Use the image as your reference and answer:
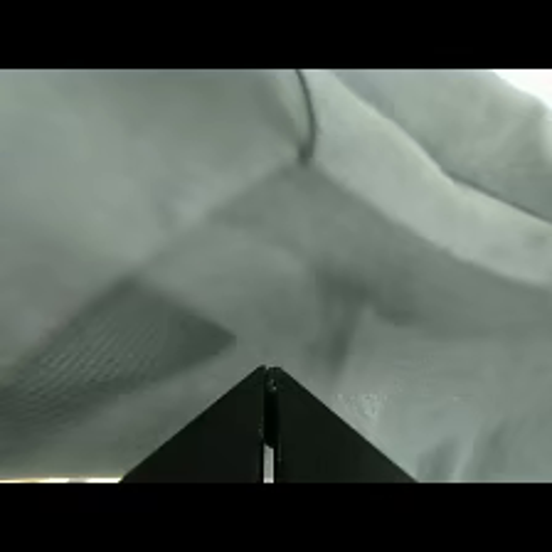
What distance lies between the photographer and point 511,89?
23.6cm
